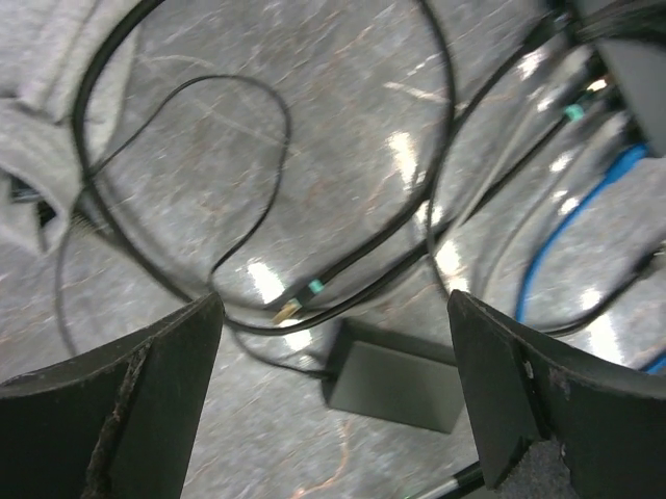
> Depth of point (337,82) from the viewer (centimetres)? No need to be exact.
27 cm
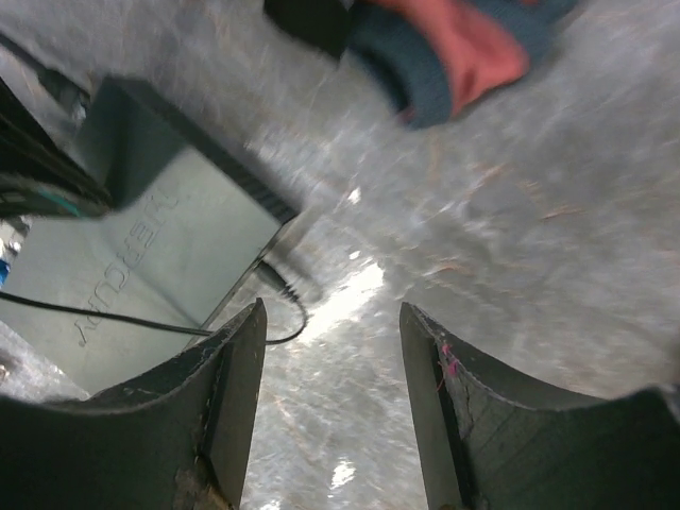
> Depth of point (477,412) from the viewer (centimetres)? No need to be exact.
7 cm
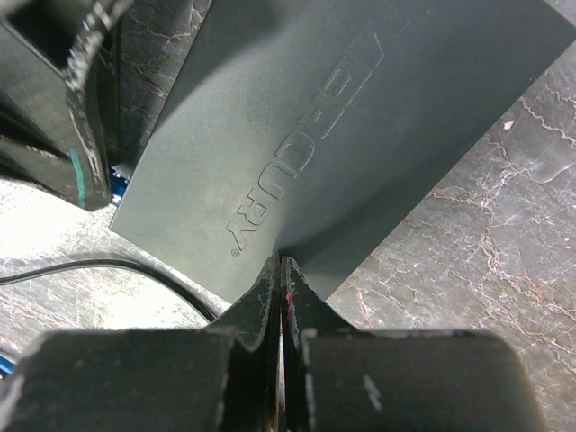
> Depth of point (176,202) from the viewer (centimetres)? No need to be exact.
15 cm
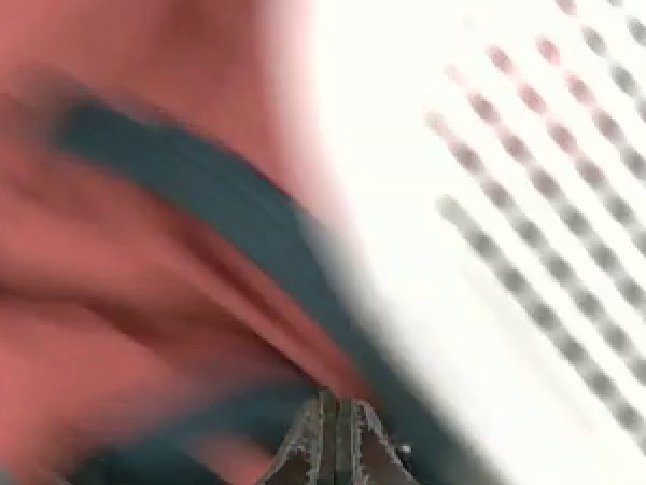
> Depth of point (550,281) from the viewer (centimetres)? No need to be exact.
21 cm
